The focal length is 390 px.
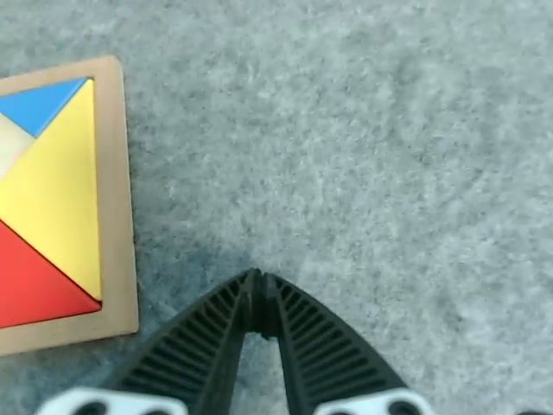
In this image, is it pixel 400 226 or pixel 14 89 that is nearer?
pixel 400 226

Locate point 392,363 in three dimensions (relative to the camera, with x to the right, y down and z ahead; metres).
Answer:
(0.037, 0.054, 0.136)

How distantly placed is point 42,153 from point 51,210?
2.6 cm

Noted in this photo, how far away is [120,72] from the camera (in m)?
0.17

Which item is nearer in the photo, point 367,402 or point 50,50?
point 367,402

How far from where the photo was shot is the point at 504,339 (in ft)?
0.44

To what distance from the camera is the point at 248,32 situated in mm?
178

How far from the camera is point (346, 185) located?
154mm

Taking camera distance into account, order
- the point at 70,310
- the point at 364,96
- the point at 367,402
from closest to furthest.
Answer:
the point at 367,402 < the point at 70,310 < the point at 364,96

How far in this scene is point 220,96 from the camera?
6.72 inches

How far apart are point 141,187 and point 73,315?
5.5 centimetres

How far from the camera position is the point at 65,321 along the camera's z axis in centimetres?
14.2

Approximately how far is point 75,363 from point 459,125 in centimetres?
17.4

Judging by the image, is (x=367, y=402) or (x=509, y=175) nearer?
(x=367, y=402)

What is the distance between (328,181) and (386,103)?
1.63 inches

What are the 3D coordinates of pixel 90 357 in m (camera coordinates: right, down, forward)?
(-0.074, 0.056, 0.147)

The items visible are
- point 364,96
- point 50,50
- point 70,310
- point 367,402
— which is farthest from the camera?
point 50,50

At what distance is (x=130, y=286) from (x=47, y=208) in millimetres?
46

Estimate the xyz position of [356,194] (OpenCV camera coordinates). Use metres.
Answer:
(0.027, -0.005, 0.152)

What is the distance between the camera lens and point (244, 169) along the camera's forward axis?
0.16 meters

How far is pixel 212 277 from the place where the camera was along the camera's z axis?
15.0 cm

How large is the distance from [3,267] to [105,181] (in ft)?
0.16

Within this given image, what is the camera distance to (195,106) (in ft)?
0.56
